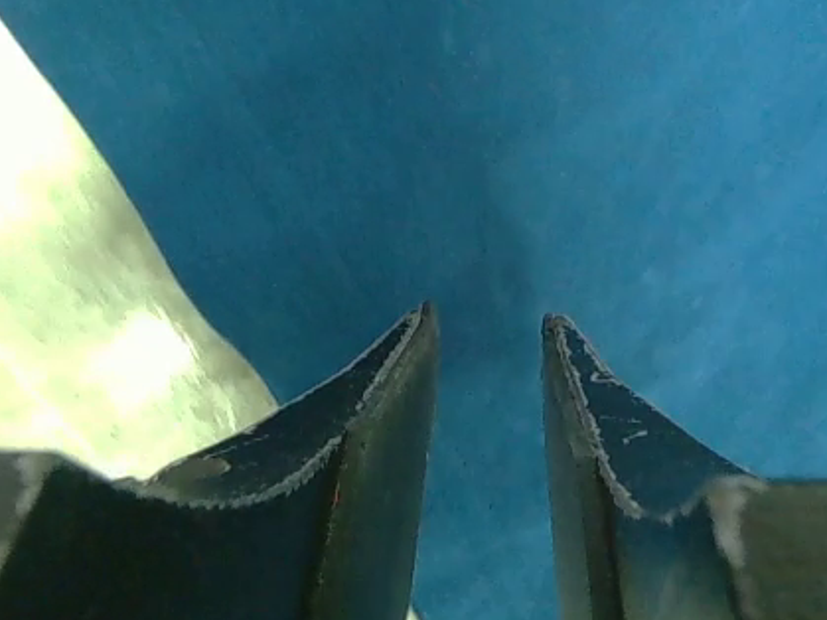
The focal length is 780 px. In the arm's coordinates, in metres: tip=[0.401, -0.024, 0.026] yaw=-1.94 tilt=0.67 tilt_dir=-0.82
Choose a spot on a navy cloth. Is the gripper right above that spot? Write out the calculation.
Navy cloth: pixel (743, 64)
Where the gripper would land: (467, 302)
Error right in the image ≈ 0.062 m
Error up in the image ≈ 0.049 m
Image right, in the arm's axes = (cos(yaw), sin(yaw)) = (cos(-1.94), sin(-1.94)) = (-0.361, -0.933)
Image up, in the arm's axes = (-sin(yaw), cos(yaw)) = (0.933, -0.361)
Move = error right · image right + error up · image up = 0.062 · (-0.361, -0.933) + 0.049 · (0.933, -0.361) = (0.023, -0.076) m
Target = tip + move = (0.401, -0.024) + (0.023, -0.076) = (0.424, -0.100) m
Distance to move = √(0.023² + (-0.076)²) = 0.079 m
Lined up (within 0.02 m)? 0.079 ≥ 0.02, so no
